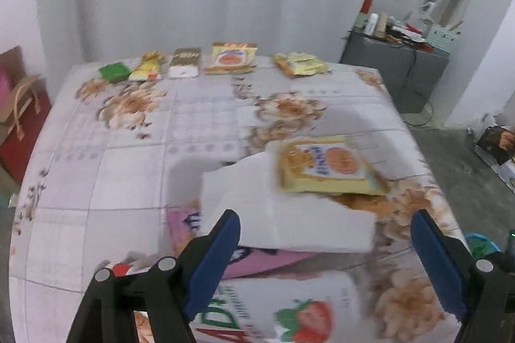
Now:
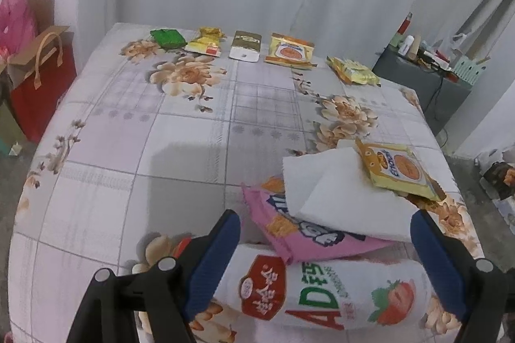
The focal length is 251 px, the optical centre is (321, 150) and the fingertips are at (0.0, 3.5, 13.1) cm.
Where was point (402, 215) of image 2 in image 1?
[324, 220]
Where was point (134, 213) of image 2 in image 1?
[90, 245]
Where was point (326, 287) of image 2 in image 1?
[225, 307]
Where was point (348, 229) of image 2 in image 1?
[253, 244]
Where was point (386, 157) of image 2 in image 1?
[315, 153]
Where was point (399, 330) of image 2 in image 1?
out of view
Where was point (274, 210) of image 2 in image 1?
[188, 230]
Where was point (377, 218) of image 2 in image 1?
[290, 229]
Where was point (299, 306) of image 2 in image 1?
[205, 325]
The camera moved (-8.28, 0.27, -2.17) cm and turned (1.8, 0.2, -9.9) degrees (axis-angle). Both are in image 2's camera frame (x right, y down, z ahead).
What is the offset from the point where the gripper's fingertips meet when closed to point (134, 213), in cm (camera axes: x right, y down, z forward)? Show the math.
Match in image 1: (90, 245)
Lens distortion: too large to triangulate
Depth by eye ≈ 17.9 cm
Right of the camera ≈ -17.3 cm
Down from the camera ≈ 5.9 cm
Offset = (right, down, depth) − fingertips = (-17.3, 5.9, 17.9) − (0.0, 3.5, 13.1) = (-17.3, 2.4, 4.8) cm
Between the fingers? no
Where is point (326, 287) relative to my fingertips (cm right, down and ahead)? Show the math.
Match in image 1: (225, 307)
Lens distortion: too large to triangulate
Depth by eye ≈ 15.0 cm
Right of the camera ≈ 0.3 cm
Down from the camera ≈ 9.2 cm
Offset = (right, down, depth) − fingertips = (0.3, 9.2, 15.0) − (0.0, 3.5, 13.1) = (0.3, 5.7, 1.9) cm
Between the fingers? no
